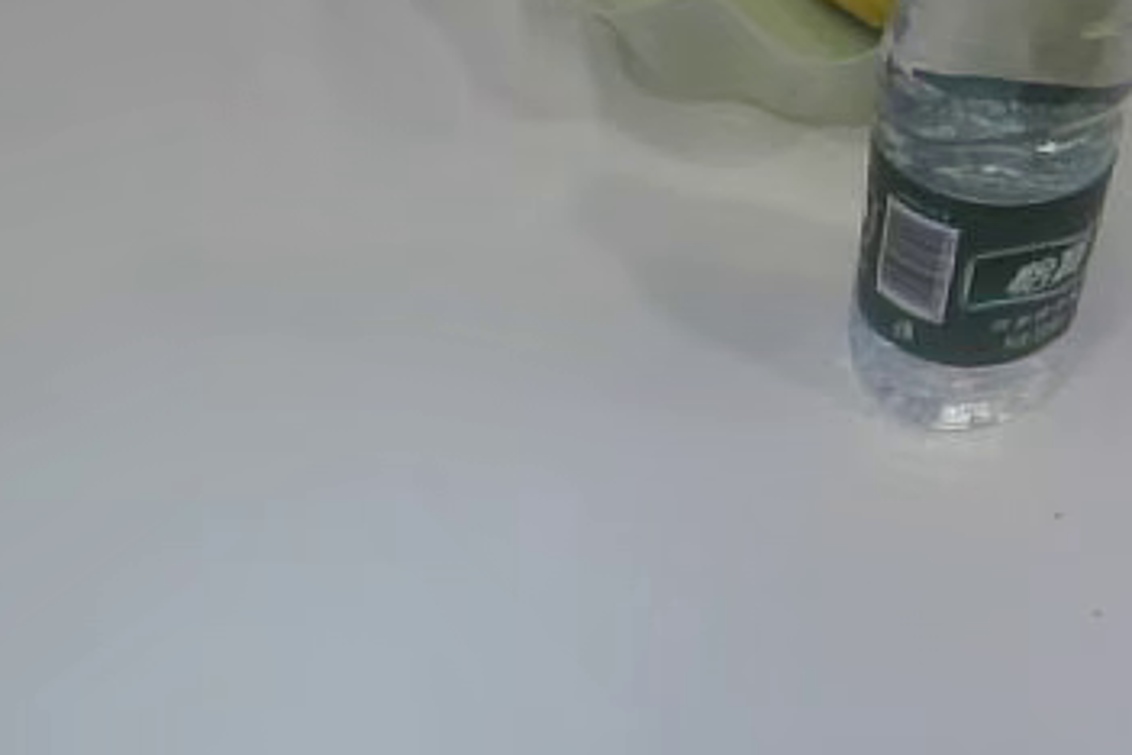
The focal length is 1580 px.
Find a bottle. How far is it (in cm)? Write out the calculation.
Position in the image: (1020, 8)
Opposite edges: (876, 124), (1110, 170)
Apparent size = sqrt((1110 - 876)^2 + (170 - 124)^2) = 238 px
Actual size: about 5.6 cm
Distance from the camera = focal length * actual size / apparent size = 1580 * 5.6 / 238 = 37.2 cm
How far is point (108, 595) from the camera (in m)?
0.417
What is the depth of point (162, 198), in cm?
50.9
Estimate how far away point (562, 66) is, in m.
0.544
